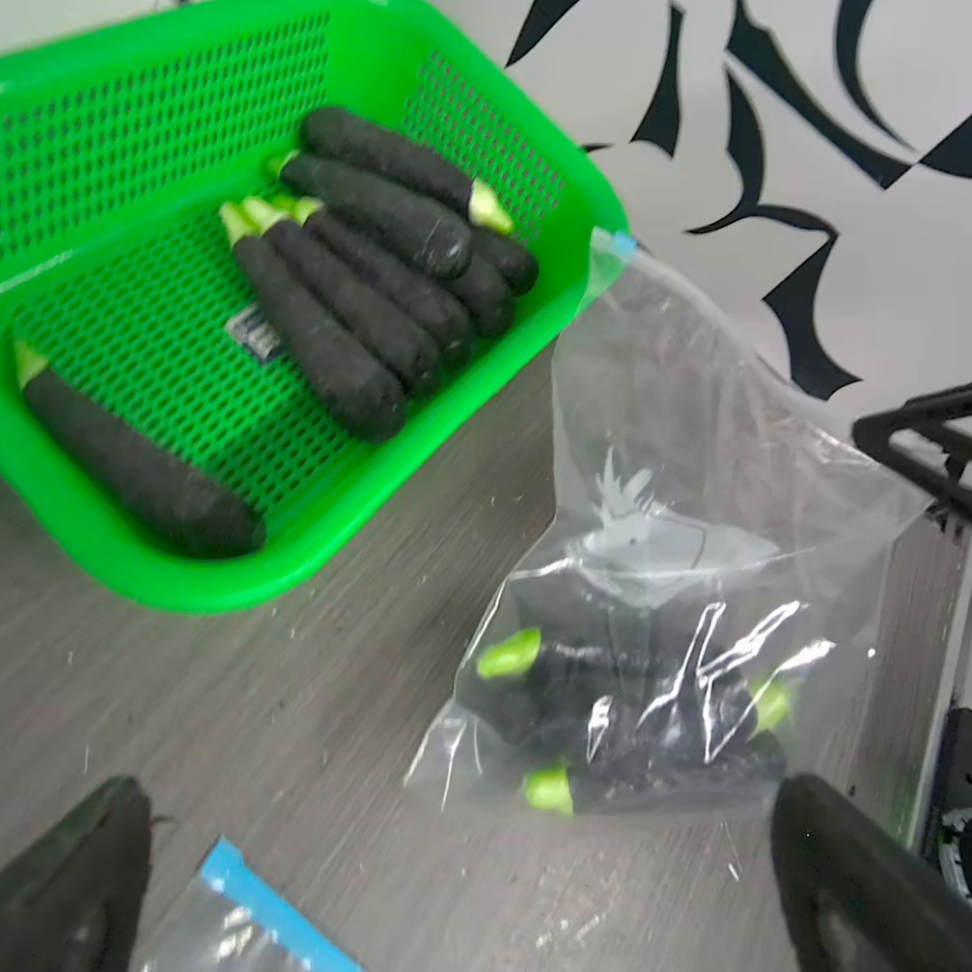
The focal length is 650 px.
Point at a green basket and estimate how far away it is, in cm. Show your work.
Location: (11, 194)
Opposite edges: (30, 51), (427, 456)
Size in the image = sqrt((427 - 30)^2 + (456 - 51)^2) = 567 px
Physical size: about 26.2 cm
Depth = focal length * physical size / size in the image = 650 * 26.2 / 567 = 30.0 cm
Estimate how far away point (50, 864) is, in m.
0.076
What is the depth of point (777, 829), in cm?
9.7
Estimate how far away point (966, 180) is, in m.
0.470
